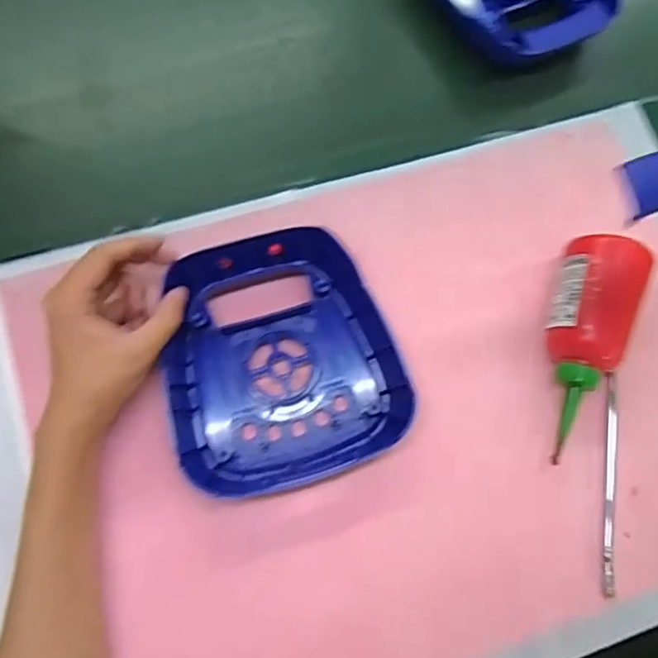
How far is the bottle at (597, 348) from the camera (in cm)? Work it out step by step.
Opposite edges: (625, 235), (552, 462)
Actual size ≈ 18.0 cm
Apparent size = √((625 − 552)² + (462 − 235)²) = 238 px
Focal length ≈ 570 px
Distance = focal length × actual size / apparent size = 570 × 18.0 / 238 = 43.1 cm
